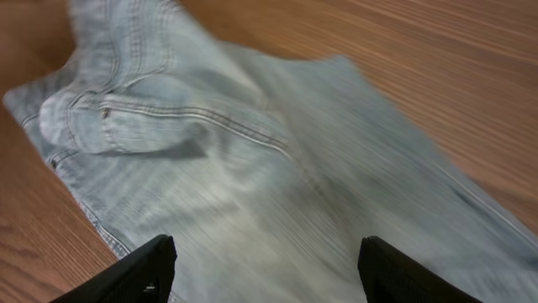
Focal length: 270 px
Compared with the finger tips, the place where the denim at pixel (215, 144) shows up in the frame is higher.
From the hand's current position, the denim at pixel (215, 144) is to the left.
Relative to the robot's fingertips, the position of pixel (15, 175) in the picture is higher.
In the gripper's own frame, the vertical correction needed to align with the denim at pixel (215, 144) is 32 mm down.
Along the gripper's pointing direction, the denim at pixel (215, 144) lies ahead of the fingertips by 168 mm.
